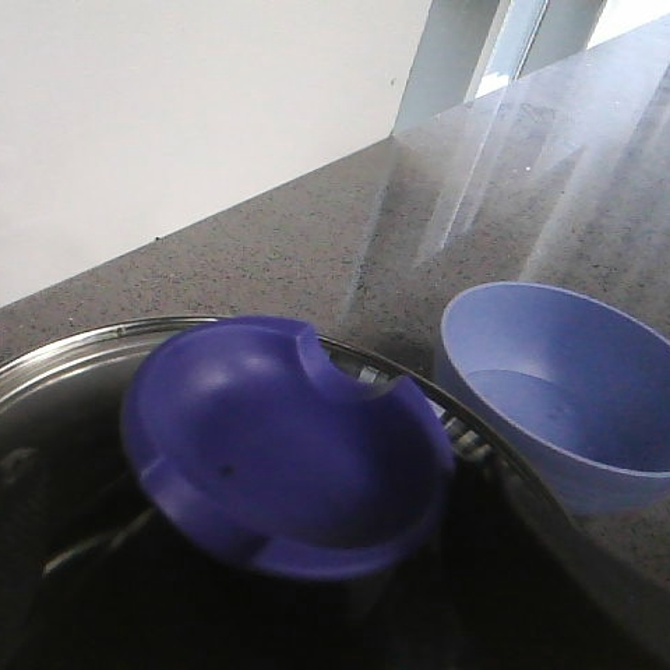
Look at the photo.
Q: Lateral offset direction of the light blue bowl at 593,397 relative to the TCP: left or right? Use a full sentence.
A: Relative to the end effector, the light blue bowl at 593,397 falls on the right.
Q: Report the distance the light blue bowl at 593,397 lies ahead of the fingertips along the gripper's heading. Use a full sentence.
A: The remaining forward travel before the fingers are even with the light blue bowl at 593,397 is 275 millimeters.
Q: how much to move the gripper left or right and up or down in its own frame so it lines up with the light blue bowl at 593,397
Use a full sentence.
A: Move the gripper 211 millimeters to the right and 126 millimeters down.
